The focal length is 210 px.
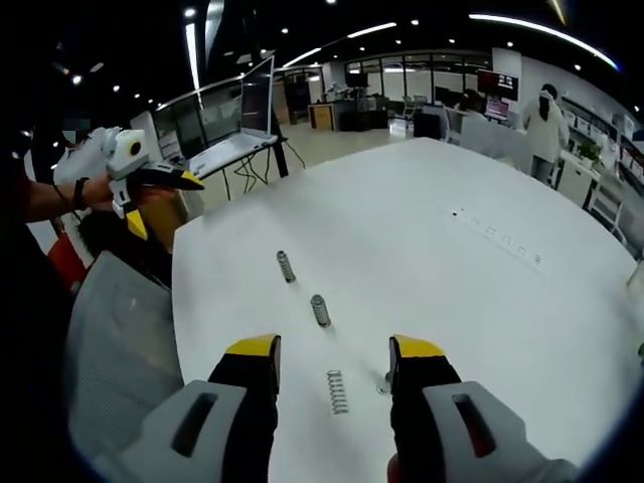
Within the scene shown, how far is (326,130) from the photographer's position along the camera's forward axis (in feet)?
15.639

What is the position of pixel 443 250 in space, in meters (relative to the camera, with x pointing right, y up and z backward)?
(0.197, -0.007, -0.336)

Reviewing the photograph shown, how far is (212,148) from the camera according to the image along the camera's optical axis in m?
0.646

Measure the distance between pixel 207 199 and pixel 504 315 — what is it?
3173 millimetres

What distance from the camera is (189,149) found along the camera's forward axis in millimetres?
4643

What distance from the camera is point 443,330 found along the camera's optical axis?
0.753 feet

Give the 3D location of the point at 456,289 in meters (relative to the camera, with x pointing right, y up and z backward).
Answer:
(0.186, -0.064, -0.272)

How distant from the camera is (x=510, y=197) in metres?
0.445

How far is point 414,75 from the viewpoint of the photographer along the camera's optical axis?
3.996 meters

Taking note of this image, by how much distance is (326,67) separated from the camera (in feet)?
14.652

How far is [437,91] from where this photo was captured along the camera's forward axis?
11.886 feet

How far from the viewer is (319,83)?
4754 mm

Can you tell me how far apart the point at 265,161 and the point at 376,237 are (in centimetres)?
343.3

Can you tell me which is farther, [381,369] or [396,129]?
[396,129]

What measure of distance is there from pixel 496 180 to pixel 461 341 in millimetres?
609

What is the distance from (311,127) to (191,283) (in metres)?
5.776

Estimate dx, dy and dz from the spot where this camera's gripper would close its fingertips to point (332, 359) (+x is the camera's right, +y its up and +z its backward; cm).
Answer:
(-0.2, -7.2, -10.0)

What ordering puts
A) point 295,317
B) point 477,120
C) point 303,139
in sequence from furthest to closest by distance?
1. point 303,139
2. point 477,120
3. point 295,317

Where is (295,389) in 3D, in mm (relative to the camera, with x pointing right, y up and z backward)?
(-40, -163, -200)

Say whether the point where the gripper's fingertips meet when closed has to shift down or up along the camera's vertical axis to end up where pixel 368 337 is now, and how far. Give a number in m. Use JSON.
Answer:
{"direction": "down", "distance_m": 0.051}

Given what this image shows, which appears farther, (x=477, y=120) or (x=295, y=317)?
(x=477, y=120)

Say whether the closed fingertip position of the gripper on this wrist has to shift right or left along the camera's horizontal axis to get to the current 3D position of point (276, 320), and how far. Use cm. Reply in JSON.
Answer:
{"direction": "left", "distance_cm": 7.9}

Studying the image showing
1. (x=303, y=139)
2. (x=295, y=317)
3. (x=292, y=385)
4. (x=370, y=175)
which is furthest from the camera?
(x=303, y=139)

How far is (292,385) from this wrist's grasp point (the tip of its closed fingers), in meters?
0.135

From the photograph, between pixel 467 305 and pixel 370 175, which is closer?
pixel 467 305

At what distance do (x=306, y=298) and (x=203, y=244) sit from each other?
311 millimetres

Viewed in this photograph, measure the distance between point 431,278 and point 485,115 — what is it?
3311 millimetres
